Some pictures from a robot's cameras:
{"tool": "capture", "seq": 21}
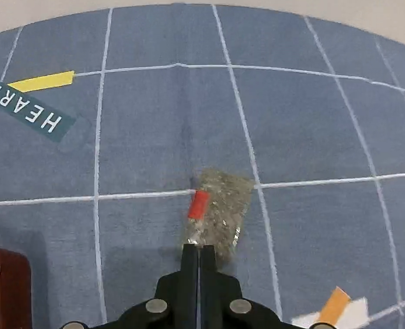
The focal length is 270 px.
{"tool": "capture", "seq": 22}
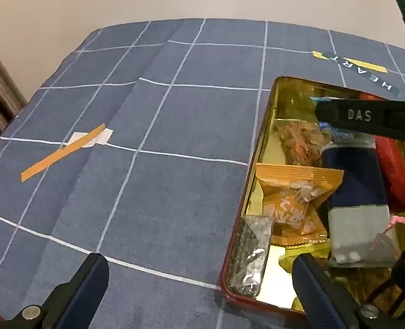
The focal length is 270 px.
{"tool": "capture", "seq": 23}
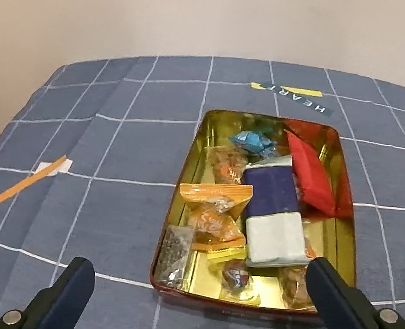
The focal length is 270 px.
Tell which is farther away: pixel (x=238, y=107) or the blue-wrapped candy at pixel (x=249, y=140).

pixel (x=238, y=107)

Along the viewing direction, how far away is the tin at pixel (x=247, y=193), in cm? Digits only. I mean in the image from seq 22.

19.7

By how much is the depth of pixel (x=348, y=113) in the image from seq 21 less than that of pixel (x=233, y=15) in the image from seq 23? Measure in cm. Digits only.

24.4

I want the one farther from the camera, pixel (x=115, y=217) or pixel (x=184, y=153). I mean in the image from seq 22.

pixel (x=184, y=153)

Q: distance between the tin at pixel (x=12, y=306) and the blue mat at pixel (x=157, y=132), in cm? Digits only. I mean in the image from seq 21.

17.3

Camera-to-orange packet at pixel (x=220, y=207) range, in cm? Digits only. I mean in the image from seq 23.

24.9

